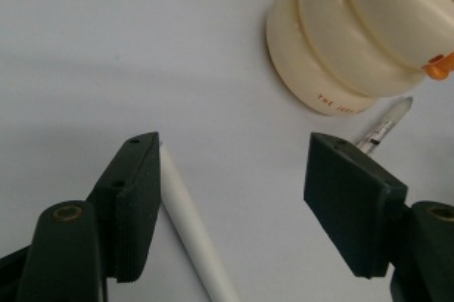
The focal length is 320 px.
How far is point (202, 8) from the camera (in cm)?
20.2
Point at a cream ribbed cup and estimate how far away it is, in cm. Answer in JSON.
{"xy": [378, 37], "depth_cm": 16.2}
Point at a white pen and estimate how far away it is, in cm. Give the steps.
Location: (195, 236)
Edge pixels: (186, 248), (210, 237)
Size in pixels = sqrt((210 - 186)^2 + (248 - 237)^2) = 26 px
True size ≈ 1.3 cm
Depth = focal length * true size / size in pixels = 320 * 1.3 / 26 = 16.0 cm
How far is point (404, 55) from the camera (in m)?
0.160
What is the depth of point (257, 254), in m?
0.171
